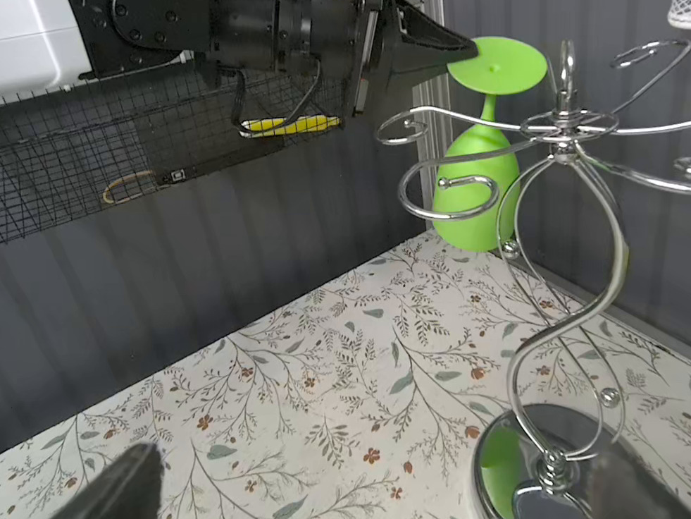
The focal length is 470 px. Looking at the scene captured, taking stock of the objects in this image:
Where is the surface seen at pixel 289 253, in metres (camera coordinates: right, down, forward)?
(-0.086, -0.014, 0.764)

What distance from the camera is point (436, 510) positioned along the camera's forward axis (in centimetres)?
45.4

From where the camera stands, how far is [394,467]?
49.5cm

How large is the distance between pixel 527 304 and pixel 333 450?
1.008ft

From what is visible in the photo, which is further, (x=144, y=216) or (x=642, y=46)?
(x=144, y=216)

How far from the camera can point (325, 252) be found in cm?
79.8

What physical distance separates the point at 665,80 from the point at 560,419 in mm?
339

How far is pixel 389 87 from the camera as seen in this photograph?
34.1cm

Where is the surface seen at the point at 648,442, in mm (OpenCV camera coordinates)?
(290, 161, 456)

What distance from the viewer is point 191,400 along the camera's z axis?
2.045 feet

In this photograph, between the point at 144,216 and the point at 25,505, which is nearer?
the point at 25,505

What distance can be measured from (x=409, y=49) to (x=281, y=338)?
453 millimetres

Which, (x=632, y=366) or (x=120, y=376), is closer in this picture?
(x=632, y=366)

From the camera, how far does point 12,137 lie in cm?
52.4

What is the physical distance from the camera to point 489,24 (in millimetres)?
617

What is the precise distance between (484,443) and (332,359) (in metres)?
0.225

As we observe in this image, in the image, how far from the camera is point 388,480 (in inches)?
19.13
